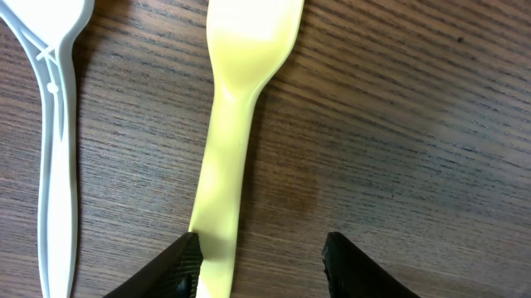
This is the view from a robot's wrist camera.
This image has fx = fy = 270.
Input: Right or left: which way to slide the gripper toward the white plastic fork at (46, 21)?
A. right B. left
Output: B
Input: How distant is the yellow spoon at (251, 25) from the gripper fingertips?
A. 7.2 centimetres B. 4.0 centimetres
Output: A
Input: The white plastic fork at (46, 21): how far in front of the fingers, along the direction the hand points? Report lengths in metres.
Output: 0.005 metres
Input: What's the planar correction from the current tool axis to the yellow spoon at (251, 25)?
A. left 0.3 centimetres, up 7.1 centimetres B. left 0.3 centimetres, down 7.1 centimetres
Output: A
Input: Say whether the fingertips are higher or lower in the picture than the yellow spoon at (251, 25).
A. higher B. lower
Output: B
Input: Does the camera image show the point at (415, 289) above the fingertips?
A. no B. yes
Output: A
